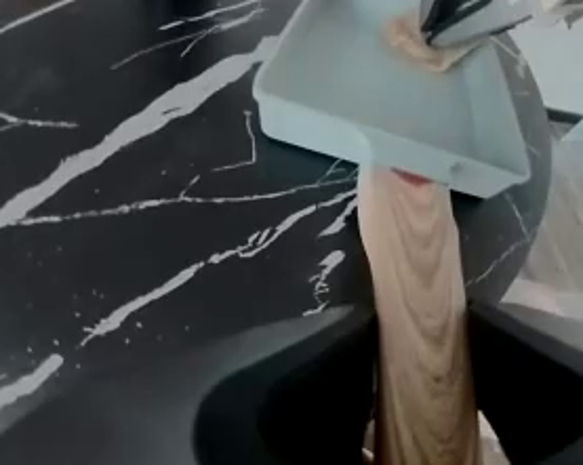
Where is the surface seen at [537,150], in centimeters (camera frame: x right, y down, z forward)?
(20.7, -6.3, 20.9)

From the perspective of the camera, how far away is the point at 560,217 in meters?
1.096

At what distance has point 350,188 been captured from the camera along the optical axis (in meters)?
0.173

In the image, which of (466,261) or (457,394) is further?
(466,261)

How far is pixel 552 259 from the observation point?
100.3 centimetres

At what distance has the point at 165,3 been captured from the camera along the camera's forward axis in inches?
8.30

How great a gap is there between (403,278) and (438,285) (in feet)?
0.042

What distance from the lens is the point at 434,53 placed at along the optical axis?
0.222 m

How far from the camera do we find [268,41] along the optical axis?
0.693ft

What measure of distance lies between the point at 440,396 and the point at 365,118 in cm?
16.7

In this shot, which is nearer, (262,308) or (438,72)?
(262,308)

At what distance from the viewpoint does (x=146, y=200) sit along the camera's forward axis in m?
0.155

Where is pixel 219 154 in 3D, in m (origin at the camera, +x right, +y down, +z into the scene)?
(-0.038, -0.039, 0.170)

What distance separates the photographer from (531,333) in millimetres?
65

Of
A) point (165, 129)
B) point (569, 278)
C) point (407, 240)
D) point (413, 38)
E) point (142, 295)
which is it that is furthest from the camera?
point (569, 278)

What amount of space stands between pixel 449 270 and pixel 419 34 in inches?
8.83

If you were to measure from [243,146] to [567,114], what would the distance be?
1.992 metres

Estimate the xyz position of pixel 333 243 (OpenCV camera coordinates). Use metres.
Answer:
(0.020, 0.005, 0.160)

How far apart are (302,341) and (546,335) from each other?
0.194 feet

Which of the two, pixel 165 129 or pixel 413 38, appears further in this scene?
pixel 413 38

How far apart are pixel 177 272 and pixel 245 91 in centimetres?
11.1

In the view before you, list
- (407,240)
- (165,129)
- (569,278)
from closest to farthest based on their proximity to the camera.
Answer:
(407,240) < (165,129) < (569,278)

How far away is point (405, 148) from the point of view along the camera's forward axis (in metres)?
0.133
